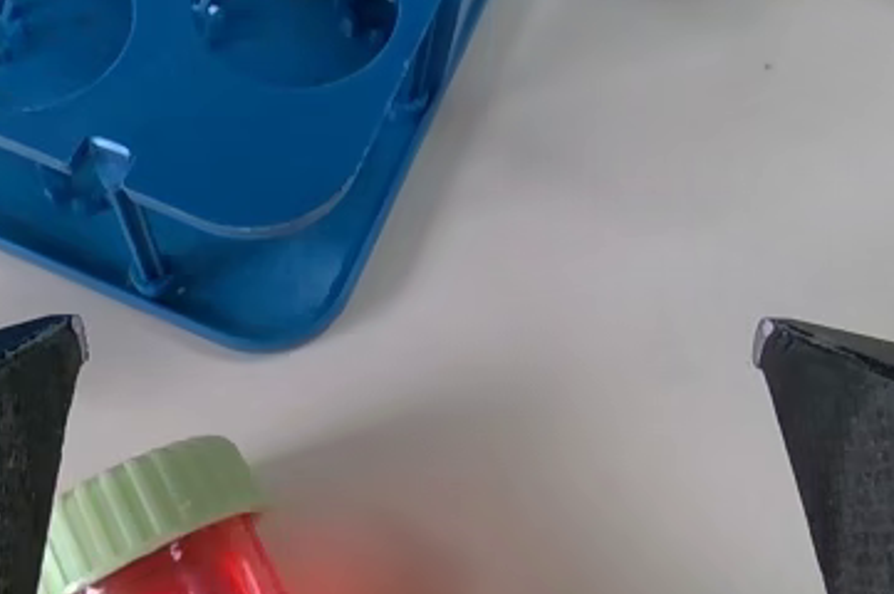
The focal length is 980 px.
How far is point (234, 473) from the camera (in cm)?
14.2
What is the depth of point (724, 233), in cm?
17.8
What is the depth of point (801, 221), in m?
0.179
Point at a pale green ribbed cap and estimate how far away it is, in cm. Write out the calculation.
Pixel: (184, 486)
Edges: (107, 470), (147, 552)
Span in pixels = √((147 − 107)² + (552 − 470)²) = 91 px
True span ≈ 1.3 cm
Distance from the camera = focal length × true span / span in pixels = 980 × 1.3 / 91 = 14.0 cm
